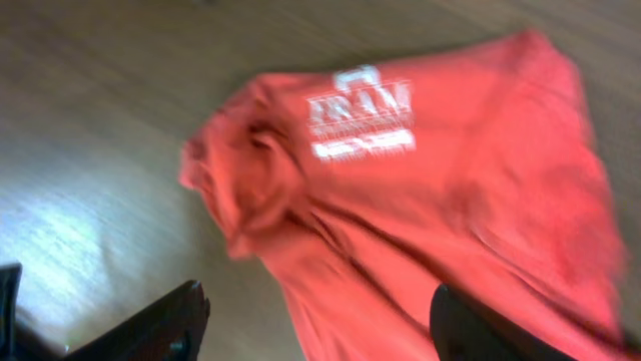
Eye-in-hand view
(1) left/right distance from the fingertips to the red fabric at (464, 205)
1. 153 mm left 2. 153 mm right
Solution: 2. 153 mm right
(2) remaining gripper advance to the red fabric?
1. 229 mm 2. 488 mm 3. 107 mm
Solution: 1. 229 mm
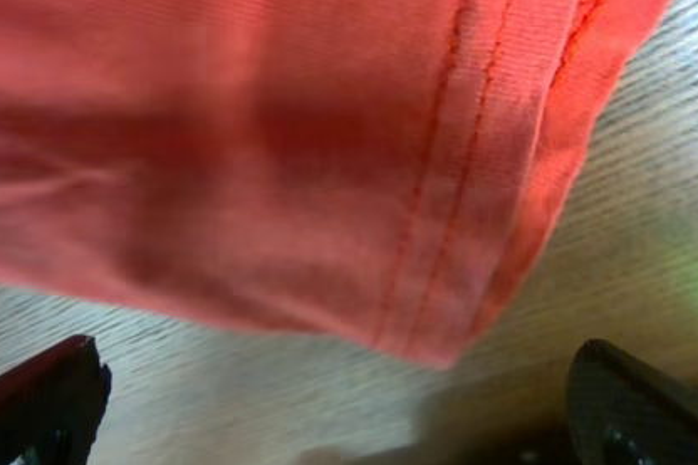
(3) left/right distance from the fingertips to the red fabric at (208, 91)
1. 20 mm right 2. 20 mm left
Solution: 2. 20 mm left
(4) remaining gripper advance to the red fabric?
Solution: 13 mm
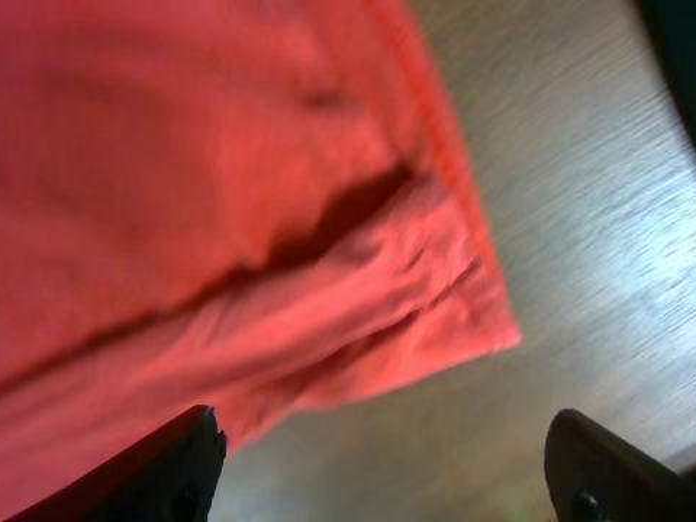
(5) left/right distance from the fingertips to the red fabric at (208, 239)
1. 83 mm right 2. 83 mm left
Solution: 2. 83 mm left
(6) remaining gripper advance to the red fabric?
1. 83 mm 2. 131 mm 3. 53 mm 4. 207 mm
Solution: 2. 131 mm
